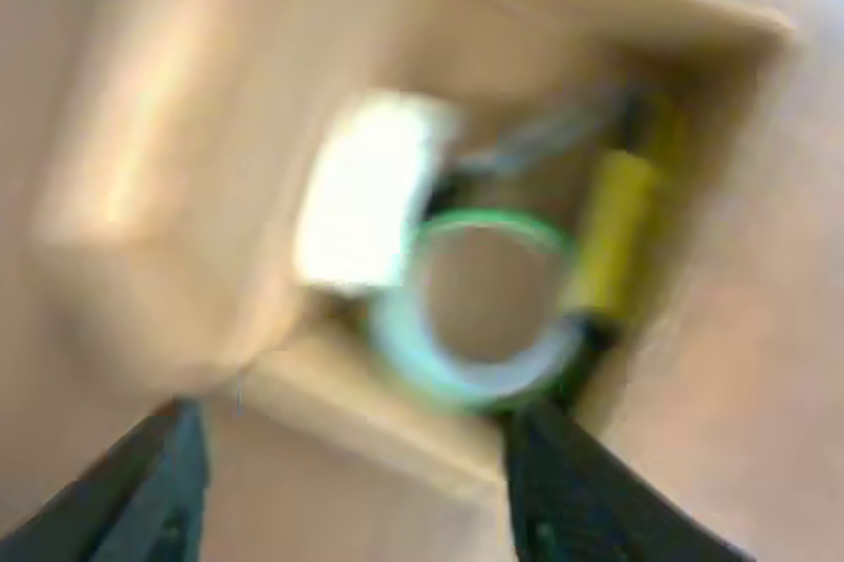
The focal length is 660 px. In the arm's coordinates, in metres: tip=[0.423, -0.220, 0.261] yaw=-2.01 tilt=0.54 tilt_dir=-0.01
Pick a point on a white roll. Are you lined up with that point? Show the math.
White roll: pixel (372, 193)
Where the gripper would land: (484, 277)
Gap right in the picture ≈ -0.046 m
Gap up in the picture ≈ 0.041 m
Picture right, in the arm's axes = (cos(yaw), sin(yaw)) = (cos(-2.01), sin(-2.01)) = (-0.425, -0.905)
Picture up, in the arm's axes = (-sin(yaw), cos(yaw)) = (0.905, -0.425)
Move = gap right * picture right + gap up * picture up = -0.046 * (-0.425, -0.905) + 0.041 * (0.905, -0.425) = (0.057, 0.024) m
New position = tip + move = (0.423, -0.220) + (0.057, 0.024) = (0.480, -0.196) m
Distance to move = sqrt(0.057^2 + 0.024^2) = 0.062 m
Lined up (within 0.02 m)? 0.062 >= 0.02, so no
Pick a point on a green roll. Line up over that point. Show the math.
Green roll: pixel (479, 309)
Where the gripper would land: (484, 277)
Gap right in the picture ≈ -0.003 m
Gap up in the picture ≈ -0.017 m
Picture right, in the arm's axes = (cos(yaw), sin(yaw)) = (cos(-2.01), sin(-2.01)) = (-0.425, -0.905)
Picture up, in the arm's axes = (-sin(yaw), cos(yaw)) = (0.905, -0.425)
Move = gap right * picture right + gap up * picture up = -0.003 * (-0.425, -0.905) + (-0.017) * (0.905, -0.425) = (-0.014, 0.010) m
New position = tip + move = (0.423, -0.220) + (-0.014, 0.010) = (0.409, -0.210) m
Distance to move = sqrt((-0.014)^2 + 0.010^2) = 0.017 m
Lined up to begin with (within 0.02 m)? 0.017 < 0.02, so yes
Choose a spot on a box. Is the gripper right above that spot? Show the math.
Box: pixel (228, 136)
Where the gripper would land: (484, 277)
Gap right in the picture ≈ -0.147 m
Gap up in the picture ≈ 0.077 m
Picture right, in the arm's axes = (cos(yaw), sin(yaw)) = (cos(-2.01), sin(-2.01)) = (-0.425, -0.905)
Picture up, in the arm's axes = (-sin(yaw), cos(yaw)) = (0.905, -0.425)
Move = gap right * picture right + gap up * picture up = -0.147 * (-0.425, -0.905) + 0.077 * (0.905, -0.425) = (0.132, 0.100) m
New position = tip + move = (0.423, -0.220) + (0.132, 0.100) = (0.555, -0.120) m
Distance to move = sqrt(0.132^2 + 0.100^2) = 0.166 m
Lined up (within 0.02 m)? 0.166 >= 0.02, so no
